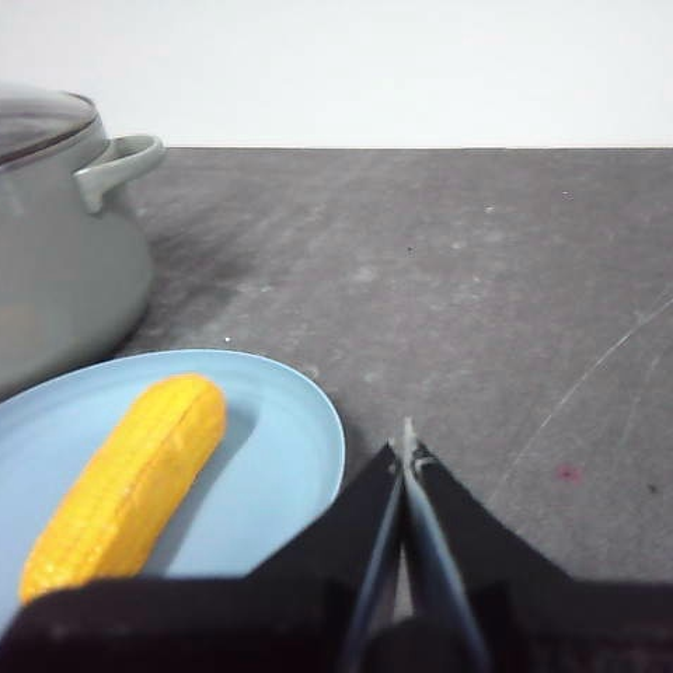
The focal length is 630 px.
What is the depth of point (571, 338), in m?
0.387
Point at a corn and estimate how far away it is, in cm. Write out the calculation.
Location: (103, 532)
Edges: (85, 471), (165, 522)
Size in the image = √((165 − 85)² + (522 − 471)²) = 95 px
Actual size ≈ 3.8 cm
Distance = focal length × actual size ÷ size in the image = 630 × 3.8 ÷ 95 = 25.2 cm
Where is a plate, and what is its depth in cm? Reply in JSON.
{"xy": [271, 477], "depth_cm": 29.7}
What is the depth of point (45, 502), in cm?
29.1
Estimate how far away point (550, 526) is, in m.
0.266
